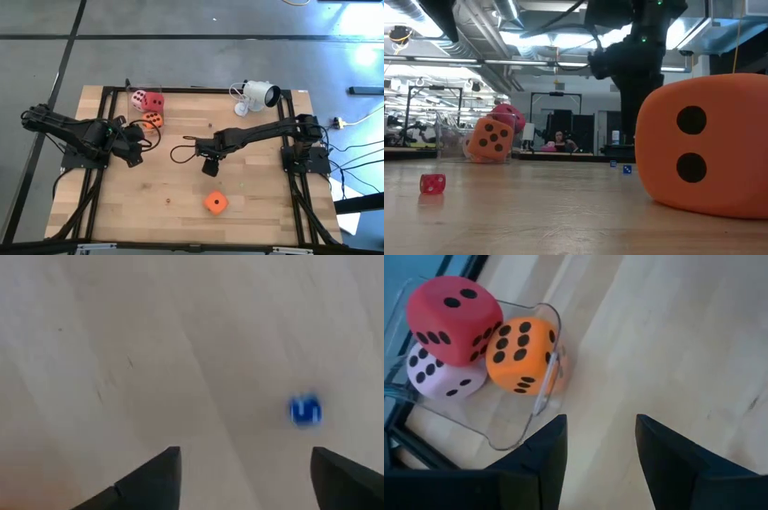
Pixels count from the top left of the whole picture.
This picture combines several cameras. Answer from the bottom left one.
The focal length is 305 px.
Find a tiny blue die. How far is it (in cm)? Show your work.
Position in the image: (305, 410)
Edge pixels: (289, 412), (321, 407)
Apparent size = sqrt((321 - 289)**2 + (412 - 407)**2) = 32 px
Physical size ~ 1.8 cm
Depth = focal length * physical size / apparent size = 305 * 1.8 / 32 = 17.2 cm
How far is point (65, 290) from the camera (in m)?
0.16
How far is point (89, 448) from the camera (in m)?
0.17
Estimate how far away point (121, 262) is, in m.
0.15
